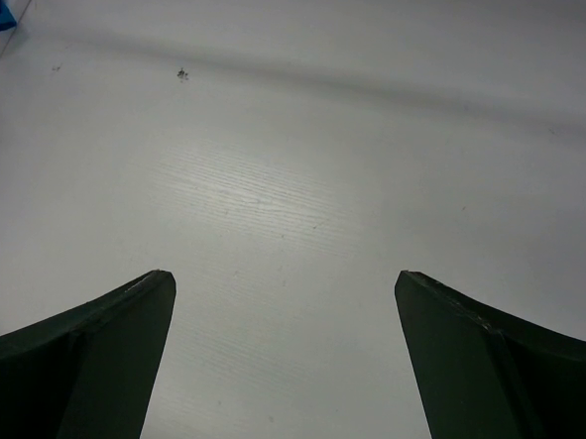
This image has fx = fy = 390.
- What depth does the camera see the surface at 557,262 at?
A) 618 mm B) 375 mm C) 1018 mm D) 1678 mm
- B
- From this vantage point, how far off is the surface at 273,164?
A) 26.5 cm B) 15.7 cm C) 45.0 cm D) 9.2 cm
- C
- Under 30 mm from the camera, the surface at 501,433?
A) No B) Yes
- A
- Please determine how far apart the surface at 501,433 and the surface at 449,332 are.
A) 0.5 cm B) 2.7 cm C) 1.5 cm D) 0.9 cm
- B
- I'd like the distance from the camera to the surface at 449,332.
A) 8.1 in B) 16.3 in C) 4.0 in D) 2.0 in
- C
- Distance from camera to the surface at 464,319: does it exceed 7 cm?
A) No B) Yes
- B
